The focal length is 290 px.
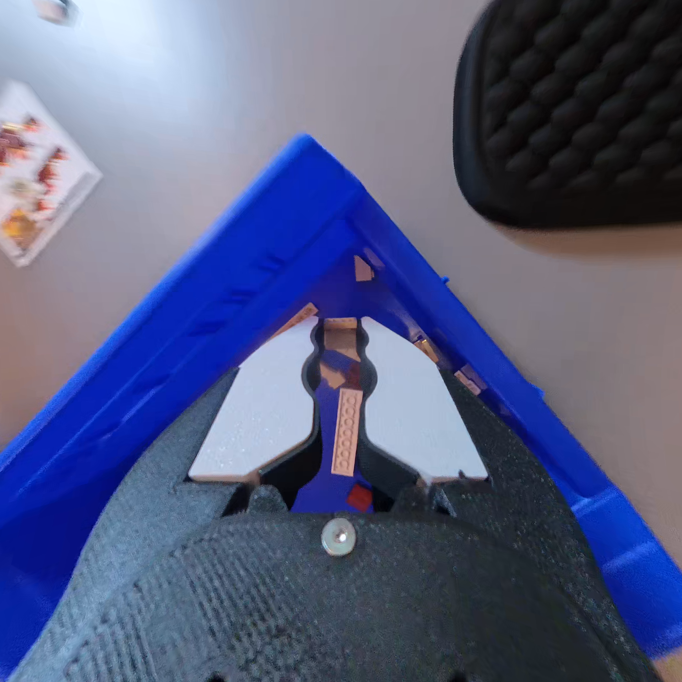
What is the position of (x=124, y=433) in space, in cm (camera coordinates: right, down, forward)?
(-13.7, 5.9, 18.1)

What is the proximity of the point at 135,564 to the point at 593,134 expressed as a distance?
24.3 cm

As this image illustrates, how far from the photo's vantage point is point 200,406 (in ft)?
0.263

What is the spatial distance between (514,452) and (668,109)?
0.664 feet

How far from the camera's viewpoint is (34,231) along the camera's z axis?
0.216 metres

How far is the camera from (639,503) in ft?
0.631

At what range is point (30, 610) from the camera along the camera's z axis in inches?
6.66

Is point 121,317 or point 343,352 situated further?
point 121,317

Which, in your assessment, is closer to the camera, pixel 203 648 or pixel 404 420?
pixel 203 648

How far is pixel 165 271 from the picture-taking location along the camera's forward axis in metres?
0.209

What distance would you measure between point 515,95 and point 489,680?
21.9cm

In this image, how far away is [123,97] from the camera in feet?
0.631

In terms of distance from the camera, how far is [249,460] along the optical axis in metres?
0.066

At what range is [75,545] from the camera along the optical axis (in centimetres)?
20.2

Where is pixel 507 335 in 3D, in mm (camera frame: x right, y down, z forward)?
(109, -4, 188)

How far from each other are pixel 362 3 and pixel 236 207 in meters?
0.178

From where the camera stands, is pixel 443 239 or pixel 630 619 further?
pixel 443 239
